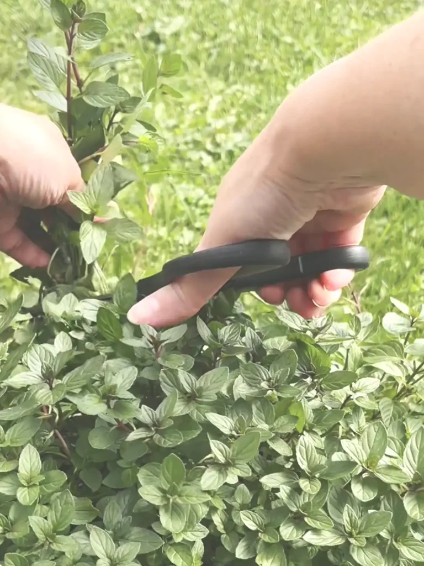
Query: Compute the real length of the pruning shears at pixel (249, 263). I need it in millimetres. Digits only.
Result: 194
